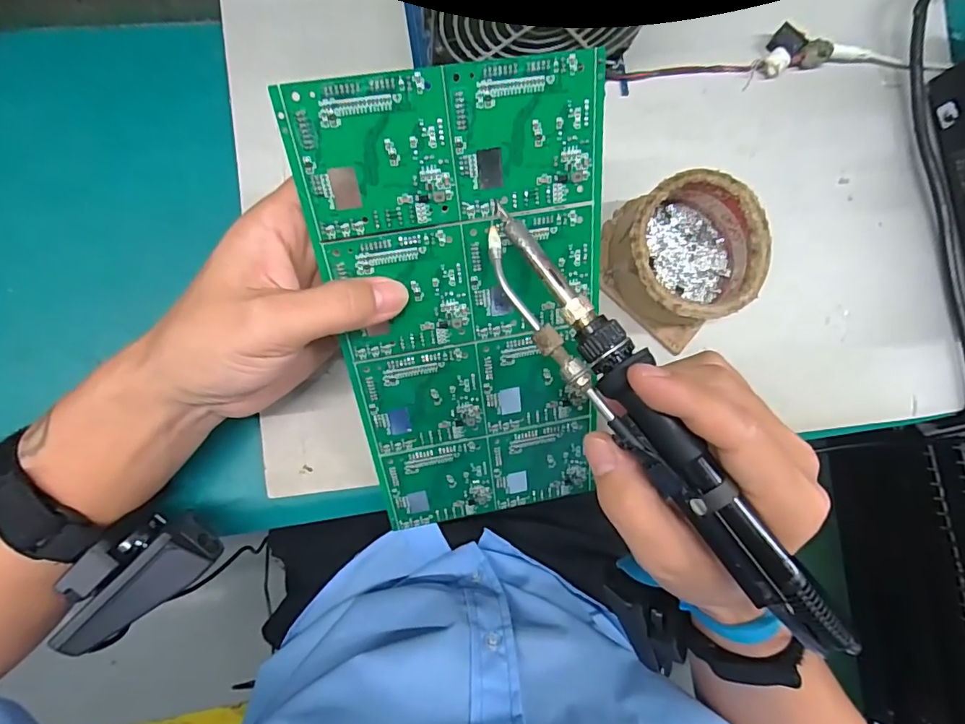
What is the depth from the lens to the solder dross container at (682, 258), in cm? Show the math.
Edge pixels: (611, 300), (756, 195)
Actual span across the line of sight ≈ 10.8 cm
Span in the image = sqrt((756 - 611)^2 + (300 - 195)^2) = 179 px
Focal length ≈ 500 px
Distance from the camera = focal length * actual span / span in the image = 500 * 10.8 / 179 = 30.2 cm
